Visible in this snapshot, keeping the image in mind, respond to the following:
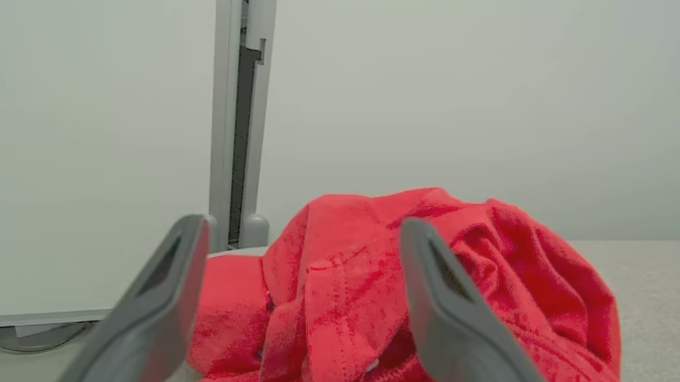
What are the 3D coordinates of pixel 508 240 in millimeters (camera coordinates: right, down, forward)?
(74, 22, 221)

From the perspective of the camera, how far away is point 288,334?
0.199m

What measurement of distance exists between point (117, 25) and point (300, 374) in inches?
20.90

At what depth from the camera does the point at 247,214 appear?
29.22 inches

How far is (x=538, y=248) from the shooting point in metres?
0.217

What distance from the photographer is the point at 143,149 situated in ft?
2.140

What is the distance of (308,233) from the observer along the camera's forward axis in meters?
0.256

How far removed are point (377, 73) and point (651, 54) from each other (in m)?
0.473

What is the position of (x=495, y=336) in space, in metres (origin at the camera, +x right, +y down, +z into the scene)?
(0.023, 0.022, 0.076)

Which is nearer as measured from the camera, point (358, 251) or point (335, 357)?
point (335, 357)

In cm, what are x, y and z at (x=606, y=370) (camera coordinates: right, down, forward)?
(10.4, 7.1, 19.6)

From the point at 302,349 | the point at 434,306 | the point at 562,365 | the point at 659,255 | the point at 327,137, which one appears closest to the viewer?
the point at 434,306

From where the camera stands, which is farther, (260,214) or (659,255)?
(260,214)

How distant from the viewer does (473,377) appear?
7.1 cm

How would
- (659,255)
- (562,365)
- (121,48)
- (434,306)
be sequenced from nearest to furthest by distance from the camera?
1. (434,306)
2. (562,365)
3. (659,255)
4. (121,48)

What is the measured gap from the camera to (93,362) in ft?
0.223

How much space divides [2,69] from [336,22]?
41.6cm

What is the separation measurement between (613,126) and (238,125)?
2.083 feet

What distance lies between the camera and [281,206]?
752mm

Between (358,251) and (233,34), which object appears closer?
(358,251)

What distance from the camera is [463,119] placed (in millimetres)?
776

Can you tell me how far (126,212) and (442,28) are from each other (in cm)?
51.6

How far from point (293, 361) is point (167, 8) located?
1.719 ft
